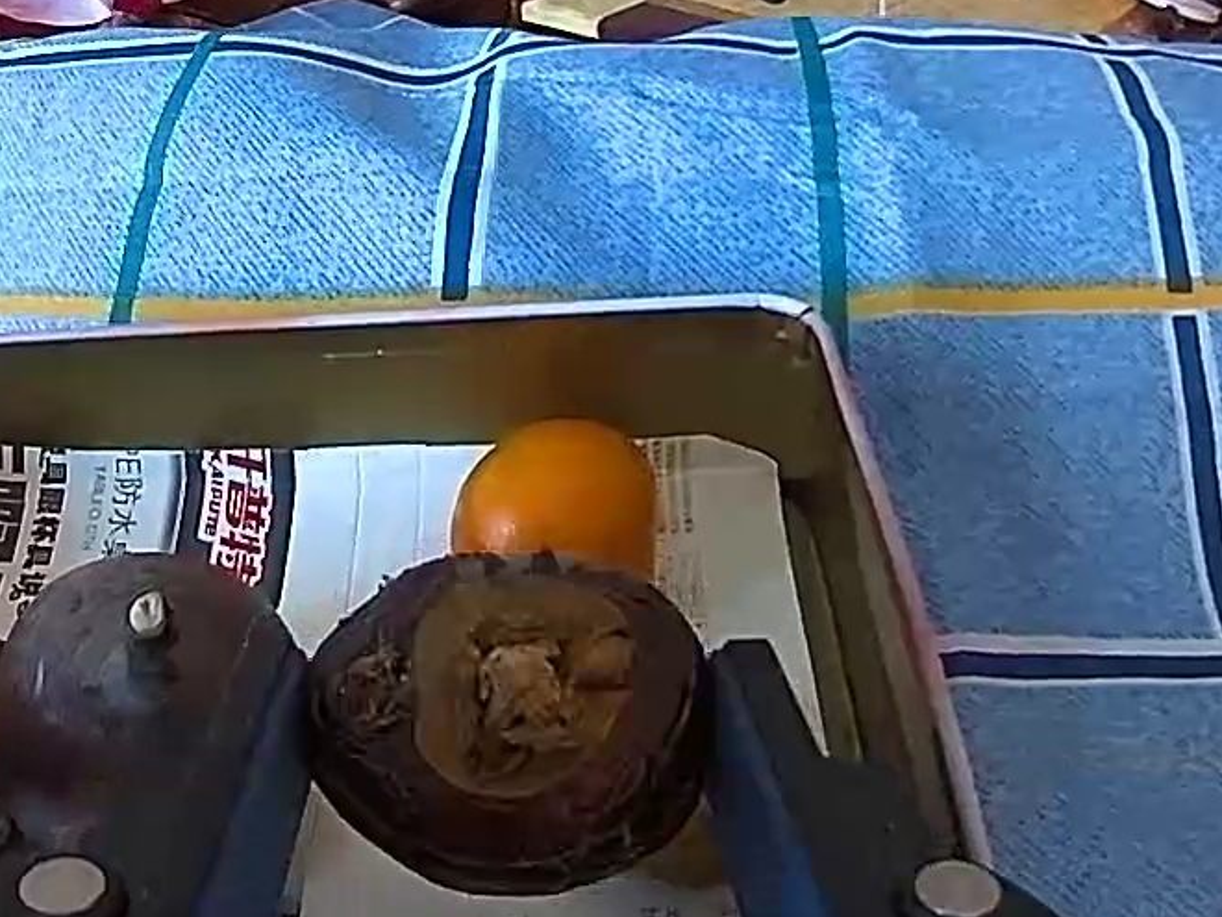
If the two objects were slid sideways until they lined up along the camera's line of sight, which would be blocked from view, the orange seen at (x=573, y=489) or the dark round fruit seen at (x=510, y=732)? The orange.
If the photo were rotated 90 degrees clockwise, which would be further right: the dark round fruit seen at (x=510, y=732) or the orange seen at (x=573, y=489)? The orange.
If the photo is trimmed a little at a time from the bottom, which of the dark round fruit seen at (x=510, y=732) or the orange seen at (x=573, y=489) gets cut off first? The dark round fruit.
